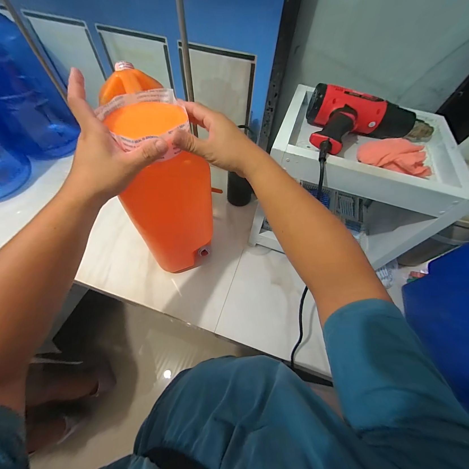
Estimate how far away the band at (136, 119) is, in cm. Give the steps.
Edges: (110, 131), (182, 105)
Real size ≈ 11.7 cm
Size in pixels = √((182 - 110)² + (131 - 105)²) = 77 px
Focal length ≈ 200 px
Distance from the camera = focal length × real size / size in pixels = 200 × 11.7 / 77 = 30.4 cm
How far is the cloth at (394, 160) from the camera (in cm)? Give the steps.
Edges: (357, 150), (430, 169)
Real size ≈ 14.6 cm
Size in pixels = √((430 - 357)² + (169 - 150)²) = 75 px
Distance from the camera = focal length × real size / size in pixels = 200 × 14.6 / 75 = 38.9 cm
